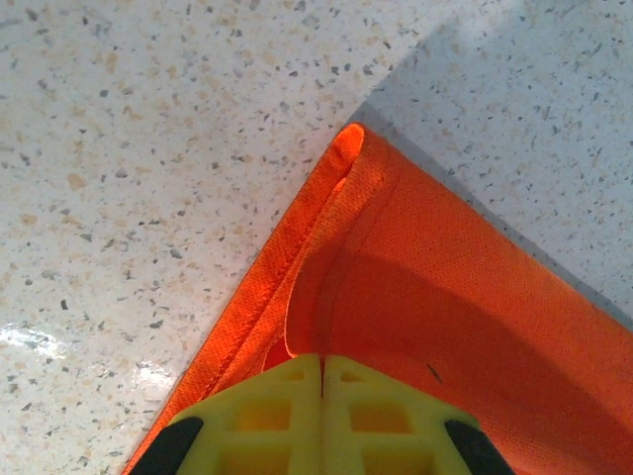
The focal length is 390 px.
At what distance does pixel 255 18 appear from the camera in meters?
0.120

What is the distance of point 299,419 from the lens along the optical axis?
0.063 metres

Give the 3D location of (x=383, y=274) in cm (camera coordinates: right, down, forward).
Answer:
(2.2, 1.2, 12.6)

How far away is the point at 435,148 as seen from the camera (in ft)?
0.496

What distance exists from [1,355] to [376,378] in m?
0.118

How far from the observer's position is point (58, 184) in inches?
4.45

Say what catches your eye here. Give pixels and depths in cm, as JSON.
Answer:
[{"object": "table", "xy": [148, 148], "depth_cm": 11.9}, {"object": "t-shirt", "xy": [445, 297], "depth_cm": 14.0}]

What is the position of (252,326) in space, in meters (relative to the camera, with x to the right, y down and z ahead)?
(-0.022, 0.031, 0.135)

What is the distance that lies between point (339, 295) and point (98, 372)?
86mm

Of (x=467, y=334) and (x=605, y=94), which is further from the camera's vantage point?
(x=605, y=94)

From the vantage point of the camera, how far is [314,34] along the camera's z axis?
0.126m

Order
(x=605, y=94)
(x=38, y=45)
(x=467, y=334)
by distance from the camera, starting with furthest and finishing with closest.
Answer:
1. (x=605, y=94)
2. (x=467, y=334)
3. (x=38, y=45)

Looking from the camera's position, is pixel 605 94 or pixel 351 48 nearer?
pixel 351 48

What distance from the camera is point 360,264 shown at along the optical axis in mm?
122

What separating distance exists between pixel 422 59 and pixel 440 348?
107mm

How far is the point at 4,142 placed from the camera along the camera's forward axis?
0.106 metres

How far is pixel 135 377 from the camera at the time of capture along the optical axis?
13.4 centimetres

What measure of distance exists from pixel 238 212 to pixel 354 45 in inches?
2.75
